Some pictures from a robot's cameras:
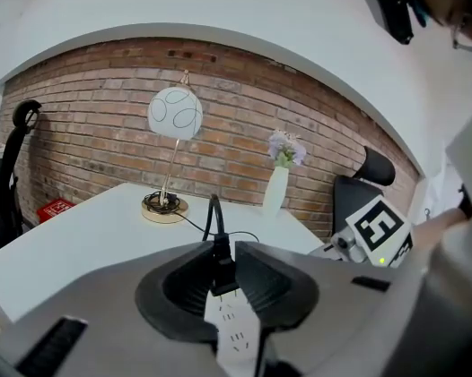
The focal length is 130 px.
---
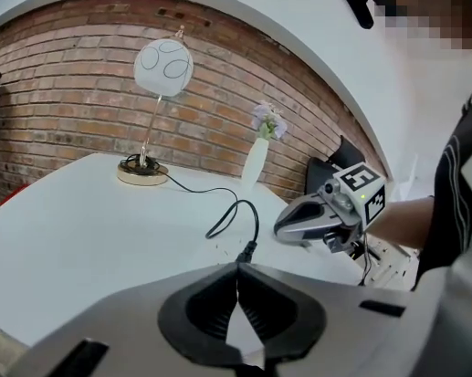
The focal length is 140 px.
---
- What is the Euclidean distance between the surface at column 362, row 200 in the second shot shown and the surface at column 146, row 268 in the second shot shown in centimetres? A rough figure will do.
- ~30 cm
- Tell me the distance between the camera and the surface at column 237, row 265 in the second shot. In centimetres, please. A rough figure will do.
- ~10 cm
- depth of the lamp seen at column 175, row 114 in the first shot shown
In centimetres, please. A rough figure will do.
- ~23 cm
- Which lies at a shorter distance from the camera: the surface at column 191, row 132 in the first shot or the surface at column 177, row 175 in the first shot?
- The surface at column 191, row 132 in the first shot
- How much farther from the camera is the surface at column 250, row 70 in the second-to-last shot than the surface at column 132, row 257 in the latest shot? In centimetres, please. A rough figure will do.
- 34 cm
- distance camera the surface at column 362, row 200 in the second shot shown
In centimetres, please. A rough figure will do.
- ~15 cm
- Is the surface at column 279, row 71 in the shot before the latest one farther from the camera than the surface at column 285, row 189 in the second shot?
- No
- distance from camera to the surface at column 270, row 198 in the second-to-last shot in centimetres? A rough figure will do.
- ~52 cm
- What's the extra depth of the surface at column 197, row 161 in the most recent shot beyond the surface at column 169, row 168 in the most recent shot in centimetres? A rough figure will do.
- ~8 cm
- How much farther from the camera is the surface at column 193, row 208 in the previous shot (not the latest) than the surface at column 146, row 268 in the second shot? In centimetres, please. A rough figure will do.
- 35 cm
